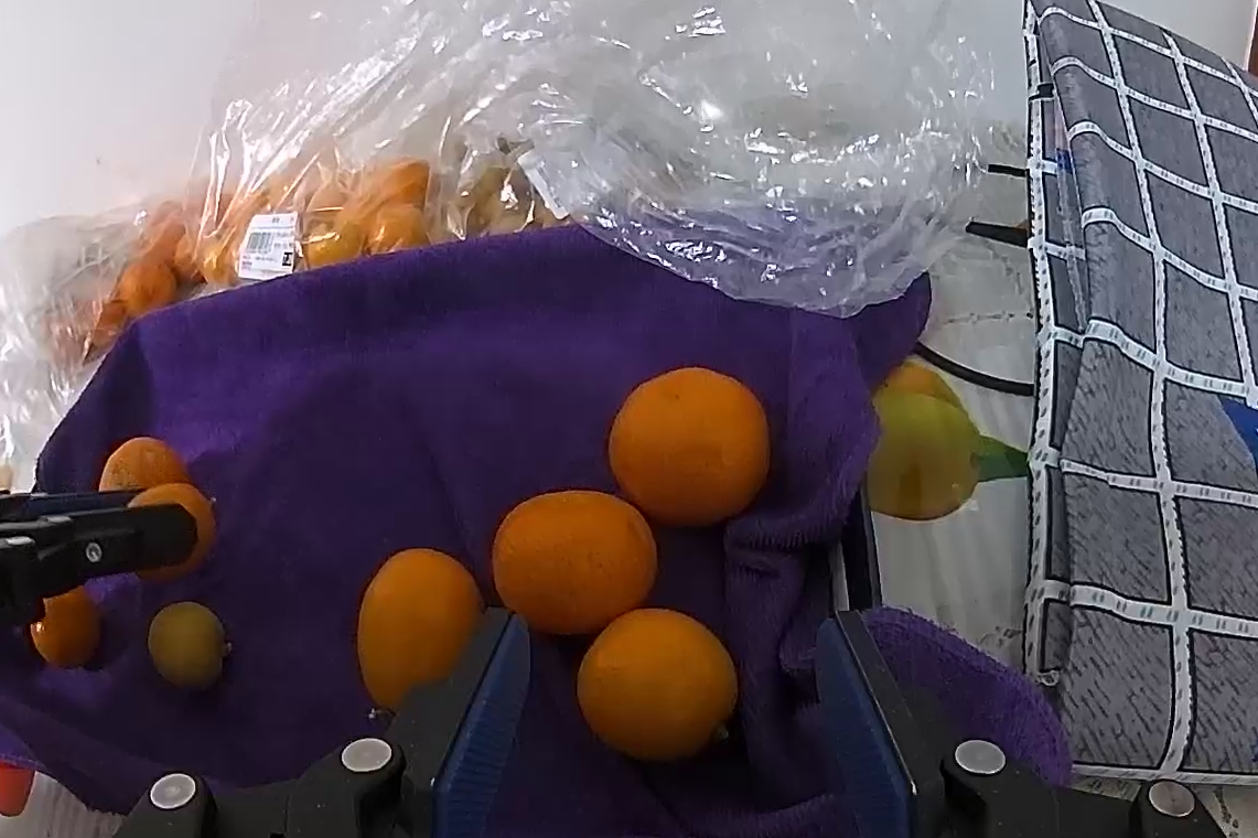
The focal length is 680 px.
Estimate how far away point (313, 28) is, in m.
0.276
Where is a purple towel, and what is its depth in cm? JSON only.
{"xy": [396, 386], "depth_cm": 24.2}
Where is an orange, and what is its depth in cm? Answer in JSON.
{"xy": [657, 684], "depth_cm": 13.3}
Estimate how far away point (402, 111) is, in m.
0.301
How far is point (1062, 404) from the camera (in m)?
0.172
